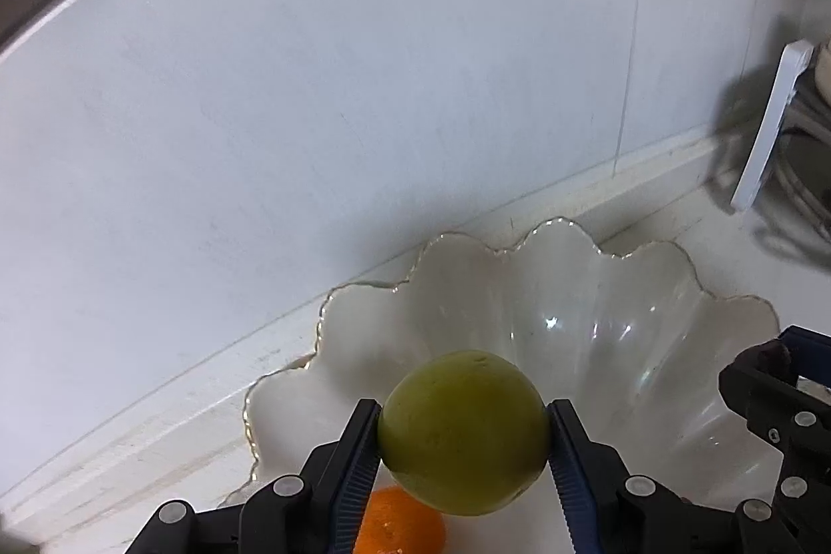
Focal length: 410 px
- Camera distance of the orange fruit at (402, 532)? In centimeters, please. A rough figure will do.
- 16 centimeters
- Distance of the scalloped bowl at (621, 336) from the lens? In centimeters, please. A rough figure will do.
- 22 centimeters
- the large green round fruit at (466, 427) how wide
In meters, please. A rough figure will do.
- 0.04 meters
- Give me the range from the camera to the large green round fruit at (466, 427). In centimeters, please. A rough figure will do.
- 9 centimeters
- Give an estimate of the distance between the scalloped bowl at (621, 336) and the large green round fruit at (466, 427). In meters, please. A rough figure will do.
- 0.15 meters
